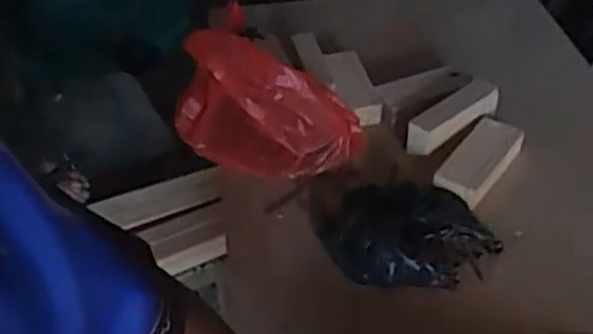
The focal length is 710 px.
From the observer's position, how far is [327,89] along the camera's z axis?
0.982 meters

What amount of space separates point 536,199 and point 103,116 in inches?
45.65

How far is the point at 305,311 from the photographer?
0.837 metres

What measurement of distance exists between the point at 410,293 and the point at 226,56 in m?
0.376

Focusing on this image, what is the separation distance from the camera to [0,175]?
0.270m

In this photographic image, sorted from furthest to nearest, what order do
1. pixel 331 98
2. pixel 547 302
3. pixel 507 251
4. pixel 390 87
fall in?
1. pixel 390 87
2. pixel 331 98
3. pixel 507 251
4. pixel 547 302

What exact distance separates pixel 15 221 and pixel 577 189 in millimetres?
772

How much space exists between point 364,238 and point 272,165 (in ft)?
0.664

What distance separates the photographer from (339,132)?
3.158 feet

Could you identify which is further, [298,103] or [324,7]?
[324,7]

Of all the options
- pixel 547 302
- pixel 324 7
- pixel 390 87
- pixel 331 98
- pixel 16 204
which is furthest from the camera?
pixel 324 7

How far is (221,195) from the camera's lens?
1231mm

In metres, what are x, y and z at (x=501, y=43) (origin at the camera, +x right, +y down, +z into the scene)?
(0.325, -0.196, 1.164)

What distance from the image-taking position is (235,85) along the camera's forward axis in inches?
36.11

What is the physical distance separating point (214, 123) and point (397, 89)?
0.293 metres

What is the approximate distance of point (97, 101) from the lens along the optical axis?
1.742 metres

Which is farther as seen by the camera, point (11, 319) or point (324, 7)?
point (324, 7)

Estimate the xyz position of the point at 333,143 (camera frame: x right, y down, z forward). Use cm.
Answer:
(4.8, -3.1, 95.5)

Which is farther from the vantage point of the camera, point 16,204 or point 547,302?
point 547,302

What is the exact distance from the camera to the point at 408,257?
0.793m

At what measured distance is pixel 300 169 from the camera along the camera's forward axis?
957 millimetres

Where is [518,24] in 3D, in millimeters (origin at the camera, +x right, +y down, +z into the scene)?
(365, -235, 1208)

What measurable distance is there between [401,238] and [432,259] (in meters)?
0.051
